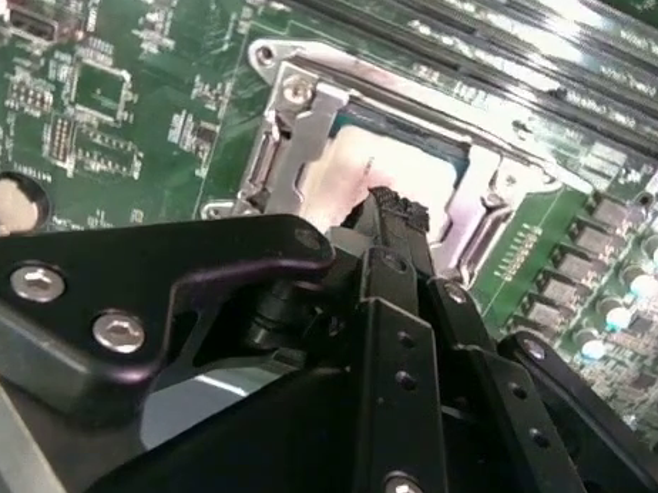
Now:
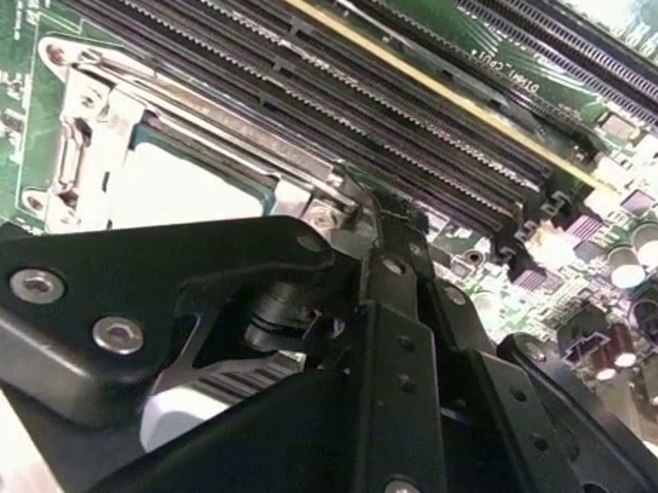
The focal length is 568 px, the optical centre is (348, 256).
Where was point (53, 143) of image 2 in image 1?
[246, 146]
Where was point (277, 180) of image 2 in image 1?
[469, 146]
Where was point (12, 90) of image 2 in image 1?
[210, 101]
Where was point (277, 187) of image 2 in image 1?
[469, 153]
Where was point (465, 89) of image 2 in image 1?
[639, 32]
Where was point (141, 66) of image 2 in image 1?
[343, 55]
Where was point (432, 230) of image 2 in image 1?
[606, 177]
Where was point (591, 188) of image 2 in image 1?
out of view
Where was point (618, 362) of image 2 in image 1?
out of view
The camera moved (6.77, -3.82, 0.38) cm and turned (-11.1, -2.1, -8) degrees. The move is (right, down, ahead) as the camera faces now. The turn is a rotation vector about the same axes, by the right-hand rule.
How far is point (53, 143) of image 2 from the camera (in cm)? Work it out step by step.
In image 1: (246, 146)
Lens distortion: small
Without the rotation = (246, 146) rotated by (11.1, 2.1, 8) degrees = (287, 14)
Parallax in x = 287 - 53 = 234 px
Pixels from centre = 287 - 348 = -61 px
Depth = (focal length · move right - pixels from centre · move ahead) / parallax = (568 · 6.77 - (-61) · 0.38) / 234 = (3845.36 - (-23.18)) / 234 = 3868.54 / 234 = 16.5 cm
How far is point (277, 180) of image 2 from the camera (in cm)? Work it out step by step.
In image 1: (469, 146)
Lens distortion: small
Without the rotation = (469, 146) rotated by (11.1, 2.1, 8) degrees = (522, 46)
Parallax in x = 522 - 277 = 245 px
Pixels from centre = 522 - 348 = 174 px
Depth = (focal length · move right - pixels from centre · move ahead) / parallax = (568 · 6.77 - 174 · 0.38) / 245 = (3845.36 - 66.12) / 245 = 3779.24 / 245 = 15.4 cm
